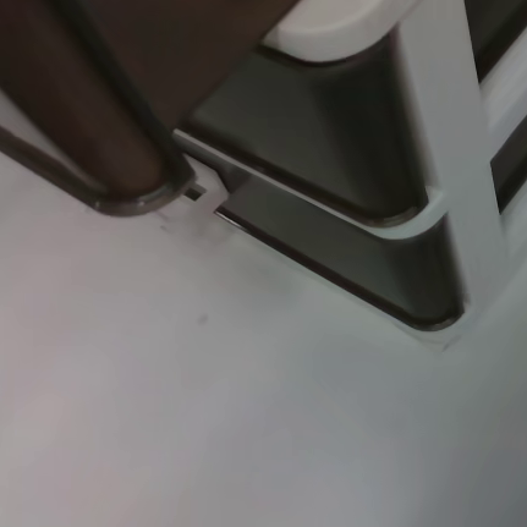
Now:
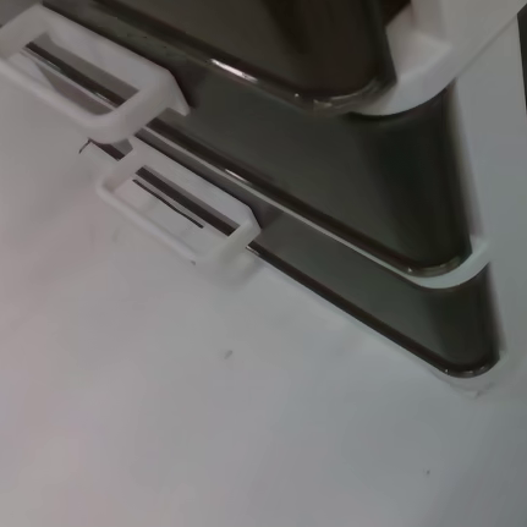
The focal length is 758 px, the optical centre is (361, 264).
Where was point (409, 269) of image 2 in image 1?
[368, 221]
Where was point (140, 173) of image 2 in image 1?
hidden
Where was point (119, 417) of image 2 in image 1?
[95, 383]
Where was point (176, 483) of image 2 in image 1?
[153, 444]
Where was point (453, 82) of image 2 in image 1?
[395, 27]
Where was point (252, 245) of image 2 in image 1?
[220, 209]
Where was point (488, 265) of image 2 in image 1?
[446, 216]
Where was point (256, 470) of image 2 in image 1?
[230, 428]
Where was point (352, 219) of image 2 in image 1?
[311, 173]
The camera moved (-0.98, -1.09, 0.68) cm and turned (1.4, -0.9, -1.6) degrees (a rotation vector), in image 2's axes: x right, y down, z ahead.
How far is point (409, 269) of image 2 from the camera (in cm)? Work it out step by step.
Same point in image 1: (368, 221)
Lens distortion: small
Without the rotation = (368, 221) rotated by (-1.4, 0.9, 1.6) degrees = (381, 240)
Shift in y = 240 - 269 = -29 px
Pixels from centre = 240 - 264 = -24 px
Depth = (focal length × move down - pixels from centre × move ahead) / shift = (758 × (-1.09) - (-24) × 0.68) / (-29) = (-826.22 - (-16.32)) / (-29) = -809.9 / (-29) = 27.9 cm
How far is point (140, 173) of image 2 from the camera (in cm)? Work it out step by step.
Same point in image 1: hidden, so can't triangulate
Depth ≈ 46.2 cm
